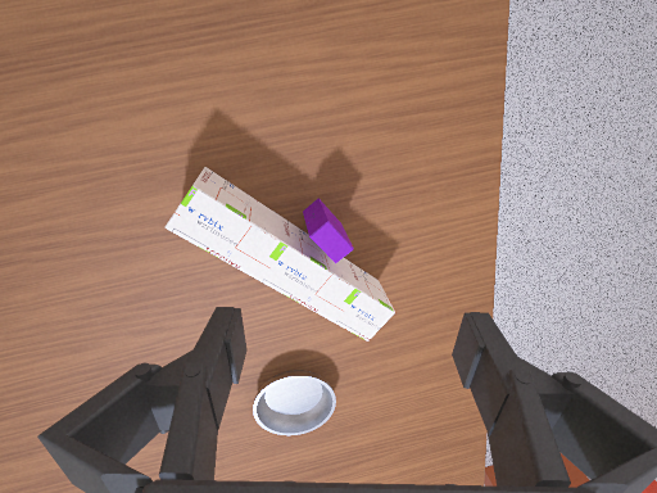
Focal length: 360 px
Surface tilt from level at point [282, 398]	0 degrees
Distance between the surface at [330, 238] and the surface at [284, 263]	41 mm
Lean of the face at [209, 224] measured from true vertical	90 degrees
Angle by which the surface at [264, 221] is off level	90 degrees
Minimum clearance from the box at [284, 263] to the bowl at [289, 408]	83 mm
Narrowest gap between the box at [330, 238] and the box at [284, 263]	8 mm
